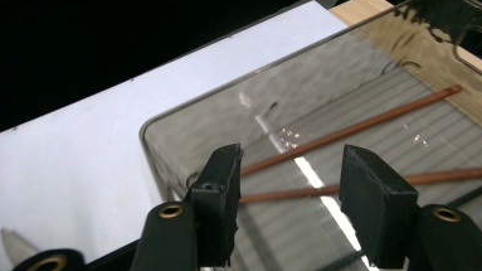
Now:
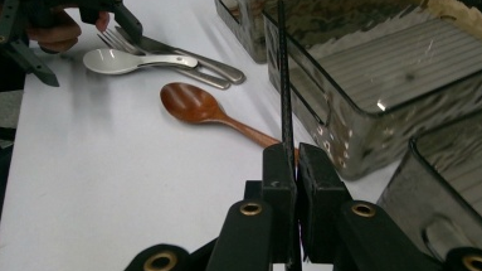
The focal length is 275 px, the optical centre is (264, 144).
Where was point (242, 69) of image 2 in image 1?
out of view
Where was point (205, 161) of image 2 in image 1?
out of view
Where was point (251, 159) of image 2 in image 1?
out of view
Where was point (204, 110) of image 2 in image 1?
out of view
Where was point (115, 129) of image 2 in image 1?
out of view
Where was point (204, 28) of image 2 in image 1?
hidden
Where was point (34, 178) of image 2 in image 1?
out of view
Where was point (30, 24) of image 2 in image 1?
out of view
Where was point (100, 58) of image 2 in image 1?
out of view
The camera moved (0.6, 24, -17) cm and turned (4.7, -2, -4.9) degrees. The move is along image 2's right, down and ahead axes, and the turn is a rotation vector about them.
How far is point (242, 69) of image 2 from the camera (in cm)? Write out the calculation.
Same point in image 1: out of view, so can't triangulate
Depth ≈ 31.4 cm
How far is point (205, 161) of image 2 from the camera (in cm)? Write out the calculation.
Same point in image 1: out of view, so can't triangulate
Depth ≈ 23.9 cm
